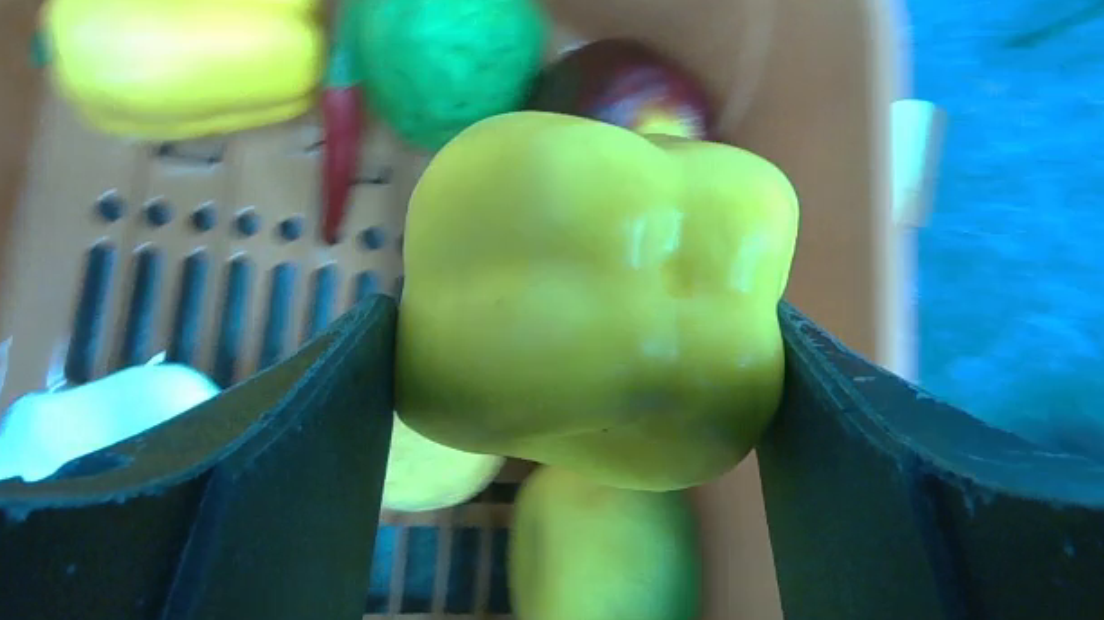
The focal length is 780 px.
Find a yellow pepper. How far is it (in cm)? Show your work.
Position in the image: (601, 244)
Edge pixels: (405, 265), (780, 337)
Apparent span = √((780 − 405)² + (337 − 265)²) = 382 px
True span ≈ 6.0 cm
Distance from the camera = focal length × true span ÷ apparent span = 780 × 6.0 ÷ 382 = 12.3 cm
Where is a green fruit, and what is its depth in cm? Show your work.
Position in the image: (607, 541)
Edge pixels: (509, 556), (699, 556)
Apparent span = 699 − 509 = 190 px
True span ≈ 6.4 cm
Distance from the camera = focal length × true span ÷ apparent span = 780 × 6.4 ÷ 190 = 26.3 cm
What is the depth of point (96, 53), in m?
0.232
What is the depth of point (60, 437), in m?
0.194
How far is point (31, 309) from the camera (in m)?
0.274
